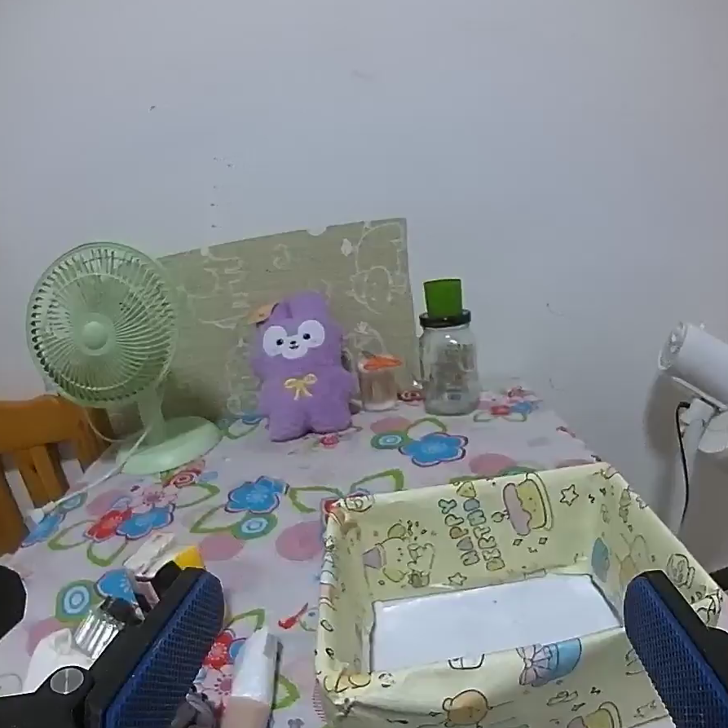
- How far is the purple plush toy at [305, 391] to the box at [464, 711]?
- 54.3 cm.
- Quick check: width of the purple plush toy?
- 12.5 cm.
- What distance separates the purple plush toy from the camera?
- 67.3 cm.
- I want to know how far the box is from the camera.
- 19.1 cm.
